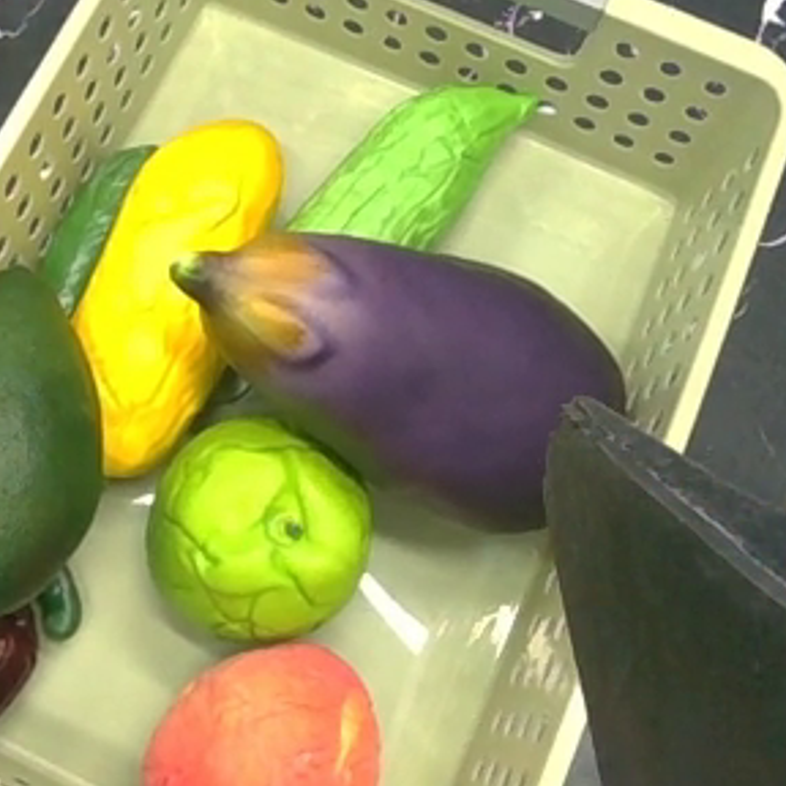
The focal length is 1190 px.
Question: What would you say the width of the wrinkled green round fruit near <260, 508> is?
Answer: Looks like 6.1 cm.

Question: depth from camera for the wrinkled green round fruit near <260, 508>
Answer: Close to 32.4 cm.

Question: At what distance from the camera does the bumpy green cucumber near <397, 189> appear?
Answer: Roughly 37.8 cm from the viewpoint.

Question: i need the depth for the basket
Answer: The basket sits about 44.4 cm away.

